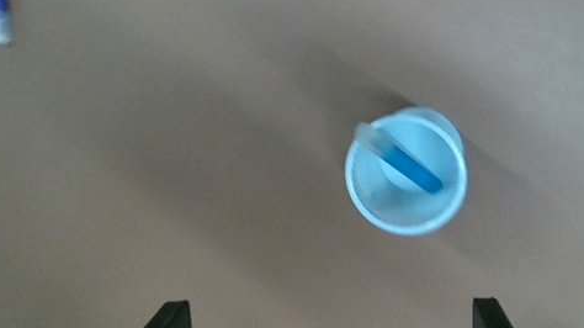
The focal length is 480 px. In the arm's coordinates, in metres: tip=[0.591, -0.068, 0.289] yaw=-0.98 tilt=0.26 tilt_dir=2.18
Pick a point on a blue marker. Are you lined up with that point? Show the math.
Blue marker: at (408, 167)
Where the gripper would land: (422, 172)
Offset right in the picture ≈ -0.009 m
Offset up in the picture ≈ 0.006 m
Picture right, in the arm's axes = (cos(yaw), sin(yaw)) = (cos(-0.98), sin(-0.98)) = (0.557, -0.830)
Picture up, in the arm's axes = (-sin(yaw), cos(yaw)) = (0.830, 0.557)
Move = offset right · picture right + offset up · picture up = -0.009 · (0.557, -0.830) + 0.006 · (0.830, 0.557) = (0.000, 0.011) m
New position = tip + move = (0.591, -0.068) + (0.000, 0.011) = (0.591, -0.057) m
Distance to move = √(0.000² + 0.011²) = 0.011 m
Lined up (within 0.02 m)? 0.011 < 0.02, so yes
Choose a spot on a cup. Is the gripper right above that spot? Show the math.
Cup: at (373, 205)
Where the gripper would land: (422, 172)
Offset right in the picture ≈ -0.034 m
Offset up in the picture ≈ -0.022 m
Picture right, in the arm's axes = (cos(yaw), sin(yaw)) = (cos(-0.98), sin(-0.98)) = (0.557, -0.830)
Picture up, in the arm's axes = (-sin(yaw), cos(yaw)) = (0.830, 0.557)
Move = offset right · picture right + offset up · picture up = -0.034 · (0.557, -0.830) + (-0.022) · (0.830, 0.557) = (-0.037, 0.016) m
New position = tip + move = (0.591, -0.068) + (-0.037, 0.016) = (0.554, -0.052) m
Distance to move = √((-0.037)² + 0.016²) = 0.040 m
Lined up (within 0.02 m)? 0.040 ≥ 0.02, so no
